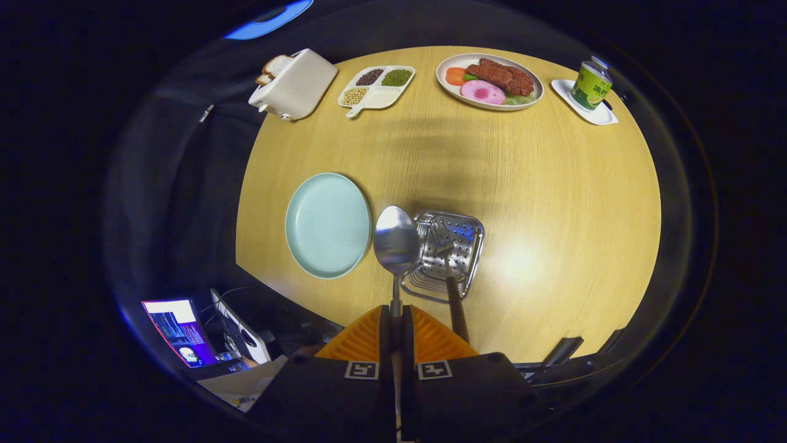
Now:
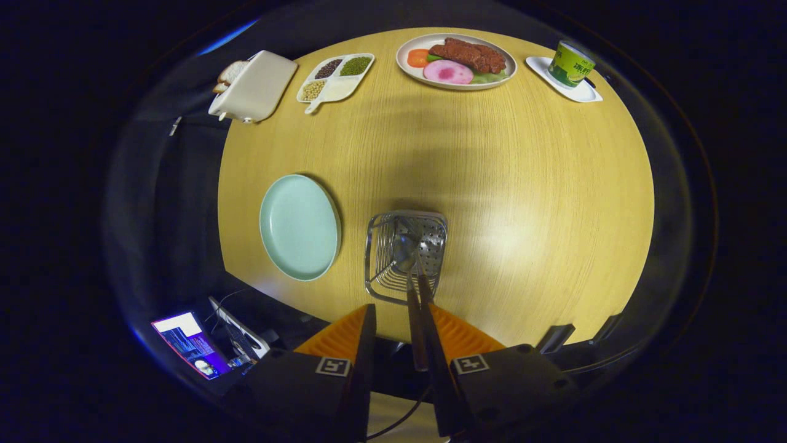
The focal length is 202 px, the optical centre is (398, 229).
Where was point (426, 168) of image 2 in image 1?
[459, 179]
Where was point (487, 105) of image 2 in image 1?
[516, 125]
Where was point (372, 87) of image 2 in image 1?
[413, 99]
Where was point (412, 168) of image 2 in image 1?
[446, 178]
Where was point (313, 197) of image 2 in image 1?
[347, 196]
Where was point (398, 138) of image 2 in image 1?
[435, 150]
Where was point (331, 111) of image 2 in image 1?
[371, 118]
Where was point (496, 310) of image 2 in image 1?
[513, 319]
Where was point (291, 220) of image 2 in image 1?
[319, 218]
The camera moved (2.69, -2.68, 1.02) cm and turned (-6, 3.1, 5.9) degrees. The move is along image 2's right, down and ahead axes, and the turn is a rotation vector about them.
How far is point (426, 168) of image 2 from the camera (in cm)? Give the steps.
Same point in image 1: (459, 179)
Lens distortion: too large to triangulate
Estimated depth ≈ 26.5 cm
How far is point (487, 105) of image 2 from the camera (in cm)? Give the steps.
Same point in image 1: (516, 125)
Lens distortion: too large to triangulate
Estimated depth ≈ 22.6 cm
